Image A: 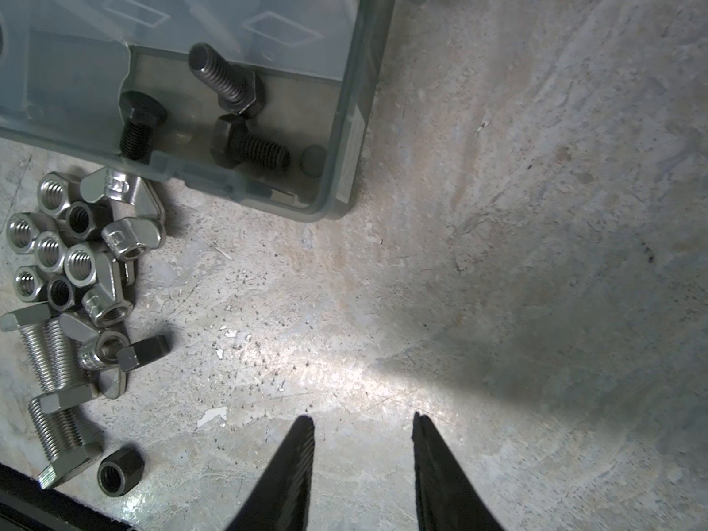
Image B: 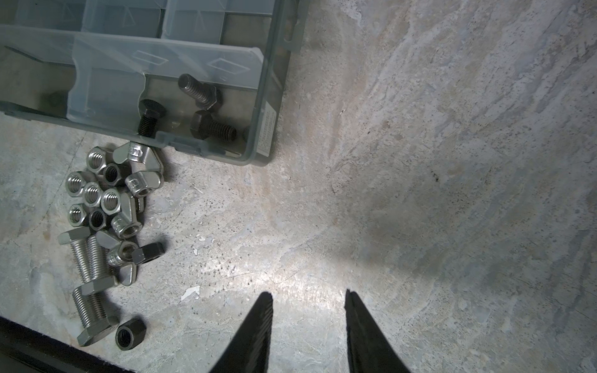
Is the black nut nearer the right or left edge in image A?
Left.
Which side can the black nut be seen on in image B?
Left.
